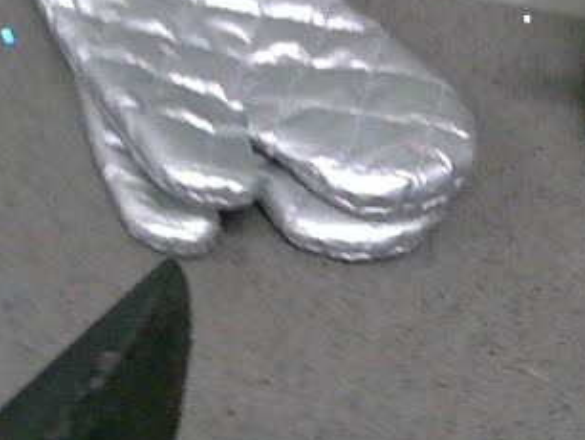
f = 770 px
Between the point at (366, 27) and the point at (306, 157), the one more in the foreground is the point at (306, 157).
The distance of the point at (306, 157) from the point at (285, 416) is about 11 centimeters.
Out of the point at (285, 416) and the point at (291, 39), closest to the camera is the point at (285, 416).
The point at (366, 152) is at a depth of 34 centimeters.
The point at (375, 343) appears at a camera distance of 34 centimeters.
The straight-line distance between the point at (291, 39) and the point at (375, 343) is 16 centimeters.
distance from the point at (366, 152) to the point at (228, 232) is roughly 8 centimeters
